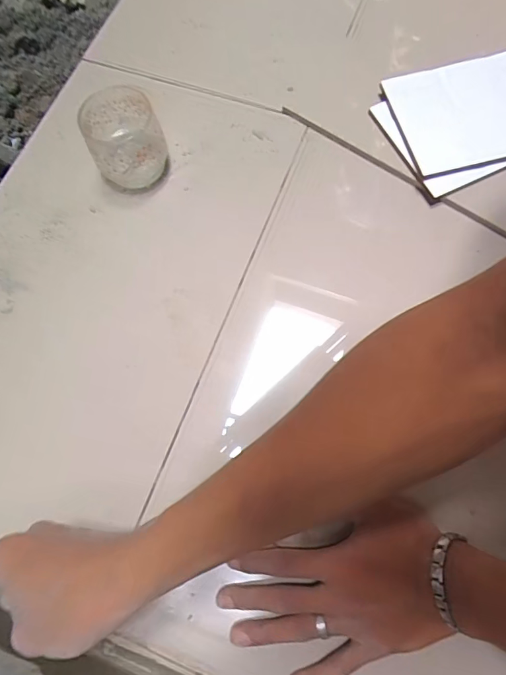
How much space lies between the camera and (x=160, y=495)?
37.1 centimetres

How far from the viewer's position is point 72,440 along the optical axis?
39.1 cm

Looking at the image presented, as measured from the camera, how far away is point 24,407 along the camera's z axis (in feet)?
1.334

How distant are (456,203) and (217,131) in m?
0.273

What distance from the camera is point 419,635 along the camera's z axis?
31.4 centimetres

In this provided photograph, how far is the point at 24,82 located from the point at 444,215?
1.868ft

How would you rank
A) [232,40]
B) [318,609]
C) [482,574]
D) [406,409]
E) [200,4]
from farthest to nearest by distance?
[232,40] > [200,4] > [318,609] > [482,574] > [406,409]

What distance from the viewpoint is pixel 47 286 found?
1.462ft

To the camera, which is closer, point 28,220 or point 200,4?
point 28,220

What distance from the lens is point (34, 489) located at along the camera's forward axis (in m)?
0.381

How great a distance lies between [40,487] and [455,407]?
34.7 cm

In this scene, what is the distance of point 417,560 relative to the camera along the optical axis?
1.037 feet

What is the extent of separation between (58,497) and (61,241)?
0.260m

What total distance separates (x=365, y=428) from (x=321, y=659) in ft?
0.726

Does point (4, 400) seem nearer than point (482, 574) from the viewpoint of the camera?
No

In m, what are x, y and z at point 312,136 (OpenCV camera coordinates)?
(0.067, -0.227, 0.486)

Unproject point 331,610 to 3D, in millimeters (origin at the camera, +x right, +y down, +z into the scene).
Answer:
(58, 201, 317)

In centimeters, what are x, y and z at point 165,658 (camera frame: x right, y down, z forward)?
(-6.8, 25.0, 33.6)

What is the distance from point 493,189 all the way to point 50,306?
18.45 inches

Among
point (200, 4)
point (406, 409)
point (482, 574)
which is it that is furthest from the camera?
point (200, 4)

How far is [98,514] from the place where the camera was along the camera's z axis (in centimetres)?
37.1

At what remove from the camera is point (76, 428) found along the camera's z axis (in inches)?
15.53

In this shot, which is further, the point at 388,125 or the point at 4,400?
the point at 388,125
